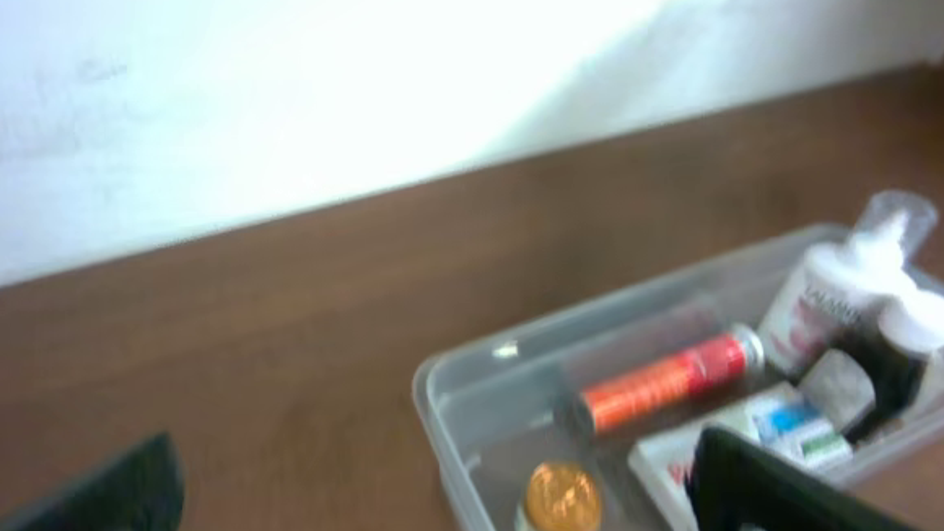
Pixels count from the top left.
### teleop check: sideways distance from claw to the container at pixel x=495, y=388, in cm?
Right: 3 cm

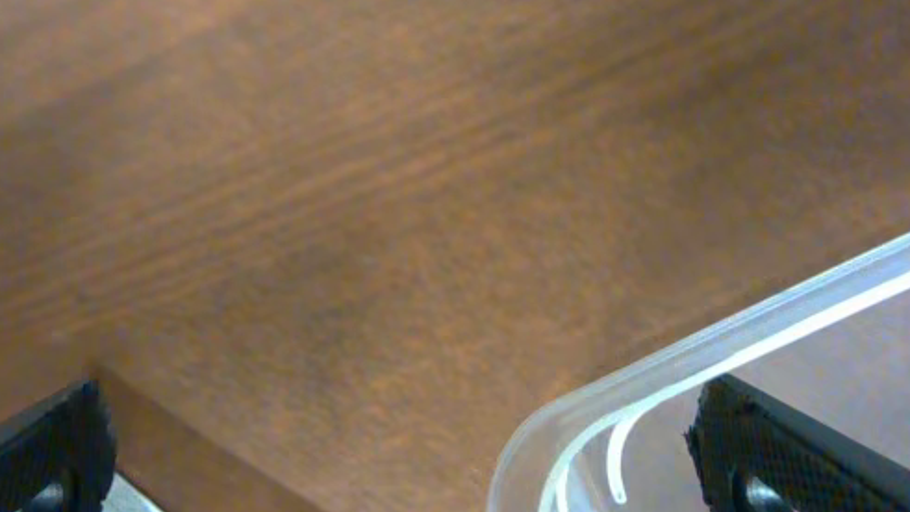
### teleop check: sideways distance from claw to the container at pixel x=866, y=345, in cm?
Right: 13 cm

